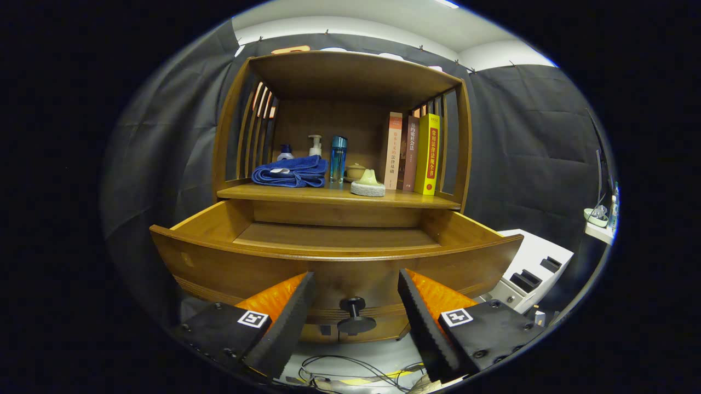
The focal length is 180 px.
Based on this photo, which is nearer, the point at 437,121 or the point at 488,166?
the point at 437,121

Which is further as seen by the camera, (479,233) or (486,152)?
(486,152)

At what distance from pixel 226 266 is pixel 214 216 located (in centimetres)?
21.3

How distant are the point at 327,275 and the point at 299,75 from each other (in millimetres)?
577

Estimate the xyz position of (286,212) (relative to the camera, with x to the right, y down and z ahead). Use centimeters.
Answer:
(-18.8, 2.4, 46.3)

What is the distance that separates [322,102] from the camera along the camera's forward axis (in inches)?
23.58

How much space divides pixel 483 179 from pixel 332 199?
46.50 inches

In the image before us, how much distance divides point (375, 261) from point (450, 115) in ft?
4.065

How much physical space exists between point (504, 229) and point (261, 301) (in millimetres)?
1655

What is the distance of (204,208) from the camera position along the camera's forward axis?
777mm

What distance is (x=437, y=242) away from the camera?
427mm

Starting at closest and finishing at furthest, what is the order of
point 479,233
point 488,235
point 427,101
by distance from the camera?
1. point 488,235
2. point 479,233
3. point 427,101

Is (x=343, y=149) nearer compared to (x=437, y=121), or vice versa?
(x=437, y=121)

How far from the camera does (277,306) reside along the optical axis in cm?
8.5

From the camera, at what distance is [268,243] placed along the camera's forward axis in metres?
0.356

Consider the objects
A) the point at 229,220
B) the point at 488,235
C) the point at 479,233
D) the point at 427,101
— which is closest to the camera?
the point at 488,235

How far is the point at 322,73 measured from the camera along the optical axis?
14.70 inches

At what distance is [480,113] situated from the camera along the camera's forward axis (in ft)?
3.127

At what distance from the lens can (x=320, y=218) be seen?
48.2 centimetres

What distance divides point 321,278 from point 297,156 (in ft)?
1.985

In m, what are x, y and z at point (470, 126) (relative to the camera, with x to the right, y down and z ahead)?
(0.274, -0.212, 0.324)

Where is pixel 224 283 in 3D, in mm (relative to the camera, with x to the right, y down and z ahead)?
(-133, 92, 127)

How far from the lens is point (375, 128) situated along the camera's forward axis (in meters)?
0.654
